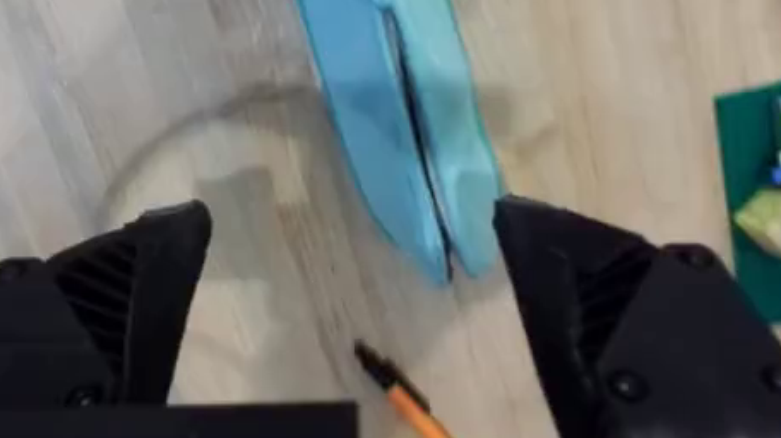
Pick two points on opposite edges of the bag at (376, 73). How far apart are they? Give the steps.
True size ≈ 7.7 cm
Edges: (323, 89), (462, 48)
Apparent size = √((462 − 323)² + (89 − 48)²) = 145 px
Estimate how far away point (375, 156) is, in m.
0.323
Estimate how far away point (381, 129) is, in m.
0.308
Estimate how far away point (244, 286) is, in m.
0.389
